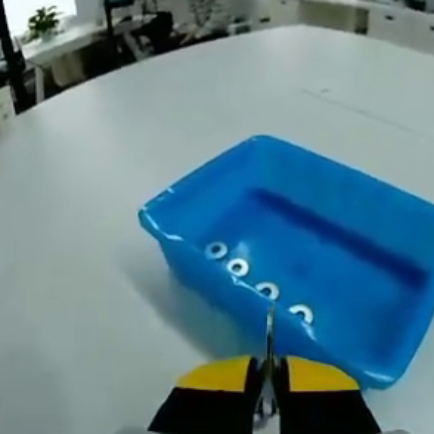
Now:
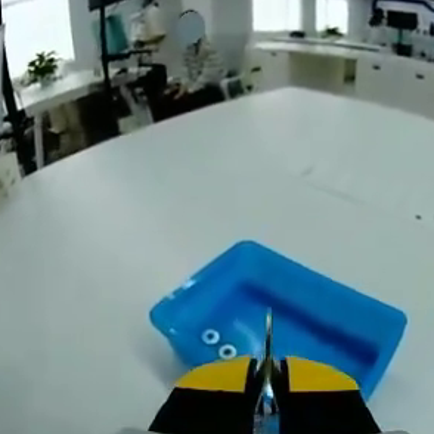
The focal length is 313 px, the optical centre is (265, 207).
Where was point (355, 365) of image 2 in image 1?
[398, 289]
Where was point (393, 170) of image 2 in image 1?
[415, 97]
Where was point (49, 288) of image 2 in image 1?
[34, 211]
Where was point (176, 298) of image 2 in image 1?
[175, 194]
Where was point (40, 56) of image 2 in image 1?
[40, 12]
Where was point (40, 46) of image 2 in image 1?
[40, 3]
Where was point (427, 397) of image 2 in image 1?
out of view
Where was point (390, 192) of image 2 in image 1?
[415, 116]
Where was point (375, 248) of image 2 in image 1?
[405, 165]
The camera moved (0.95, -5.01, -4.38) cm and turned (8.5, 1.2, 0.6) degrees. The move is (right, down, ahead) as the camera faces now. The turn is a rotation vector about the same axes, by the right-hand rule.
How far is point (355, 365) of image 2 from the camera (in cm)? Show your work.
Same point in image 1: (398, 289)
Lens distortion: too large to triangulate
Estimated depth ≈ 22.9 cm
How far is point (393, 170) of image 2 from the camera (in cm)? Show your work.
Same point in image 1: (415, 97)
Lens distortion: too large to triangulate
Estimated depth ≈ 52.8 cm
